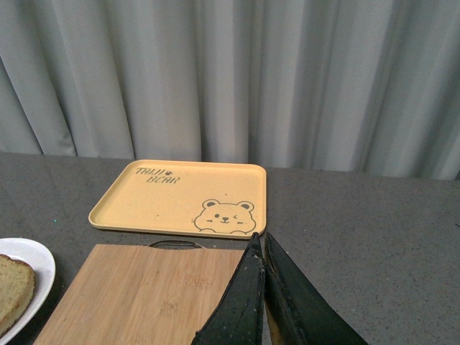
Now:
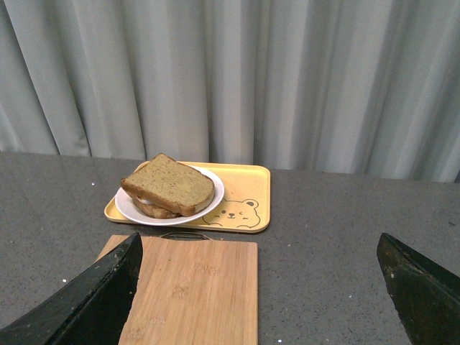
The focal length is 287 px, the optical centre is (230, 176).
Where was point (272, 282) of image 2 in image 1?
hidden
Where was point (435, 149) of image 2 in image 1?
[438, 146]
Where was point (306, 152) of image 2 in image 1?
[304, 150]
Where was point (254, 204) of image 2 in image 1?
[249, 207]
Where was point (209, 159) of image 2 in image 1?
[201, 158]
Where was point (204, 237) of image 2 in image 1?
[196, 245]
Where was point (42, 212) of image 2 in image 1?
[21, 218]
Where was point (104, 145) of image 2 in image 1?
[90, 144]
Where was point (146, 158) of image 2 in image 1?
[135, 157]
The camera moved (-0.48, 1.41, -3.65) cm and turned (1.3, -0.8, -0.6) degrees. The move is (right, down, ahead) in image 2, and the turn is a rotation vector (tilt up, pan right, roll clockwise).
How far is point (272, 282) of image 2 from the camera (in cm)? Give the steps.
Match in image 1: hidden, so can't triangulate
Estimated depth ≈ 41.2 cm
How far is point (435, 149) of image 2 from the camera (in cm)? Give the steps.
Match in image 1: (438, 146)
Lens distortion: small
Corrected for the turn = (438, 146) rotated by (-1.3, 0.8, 0.6) degrees = (444, 155)
Parallax in x = 444 - 435 = 9 px, too small to triangulate
Estimated depth ≈ 66.1 cm
